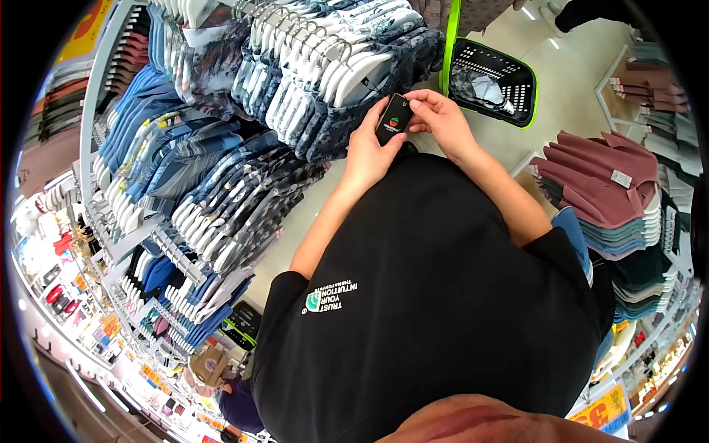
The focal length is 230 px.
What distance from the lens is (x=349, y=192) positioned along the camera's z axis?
360 millimetres

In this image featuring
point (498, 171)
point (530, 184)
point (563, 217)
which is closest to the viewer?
point (498, 171)

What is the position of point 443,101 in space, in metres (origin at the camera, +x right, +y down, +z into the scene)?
(0.134, -0.211, 0.308)

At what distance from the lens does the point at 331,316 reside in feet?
0.73

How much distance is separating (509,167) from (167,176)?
6.001 feet

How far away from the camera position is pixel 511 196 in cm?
31.7

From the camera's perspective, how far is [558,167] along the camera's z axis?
0.85 metres

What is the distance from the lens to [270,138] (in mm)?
630

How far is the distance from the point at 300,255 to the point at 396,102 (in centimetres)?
31.8

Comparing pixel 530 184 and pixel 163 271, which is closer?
pixel 163 271

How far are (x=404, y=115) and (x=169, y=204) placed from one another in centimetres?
59.6

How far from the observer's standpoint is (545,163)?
0.87m

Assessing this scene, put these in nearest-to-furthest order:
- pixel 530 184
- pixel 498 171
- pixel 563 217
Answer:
1. pixel 498 171
2. pixel 563 217
3. pixel 530 184

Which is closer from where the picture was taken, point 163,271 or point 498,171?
point 498,171

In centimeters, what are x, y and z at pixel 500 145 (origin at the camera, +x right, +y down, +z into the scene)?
(94.2, -57.4, 123.7)

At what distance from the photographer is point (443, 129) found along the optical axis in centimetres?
31.3

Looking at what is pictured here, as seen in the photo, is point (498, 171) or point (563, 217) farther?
point (563, 217)

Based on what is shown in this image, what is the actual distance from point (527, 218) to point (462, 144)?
172 mm

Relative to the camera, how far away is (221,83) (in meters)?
0.34

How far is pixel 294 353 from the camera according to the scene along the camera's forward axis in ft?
0.69

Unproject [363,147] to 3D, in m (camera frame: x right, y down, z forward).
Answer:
(0.004, -0.130, 0.338)

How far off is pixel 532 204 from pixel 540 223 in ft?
0.12

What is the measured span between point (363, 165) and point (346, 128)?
7.09 inches
